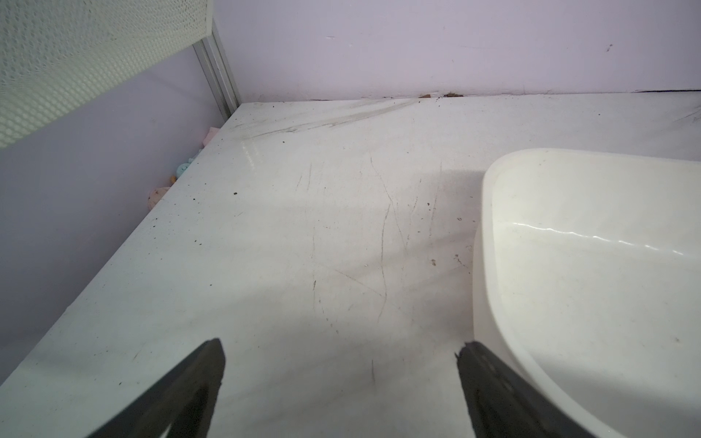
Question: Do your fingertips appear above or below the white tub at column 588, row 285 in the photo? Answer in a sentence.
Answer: The fingertips appear below the white tub at column 588, row 285 in the photo.

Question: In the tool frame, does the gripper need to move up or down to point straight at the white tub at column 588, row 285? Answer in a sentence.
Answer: Go down.

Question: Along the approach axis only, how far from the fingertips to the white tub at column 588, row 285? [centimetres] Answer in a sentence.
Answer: I'd say 7.3 centimetres.

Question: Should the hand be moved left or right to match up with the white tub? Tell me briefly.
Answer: Right, as far as I can tell.

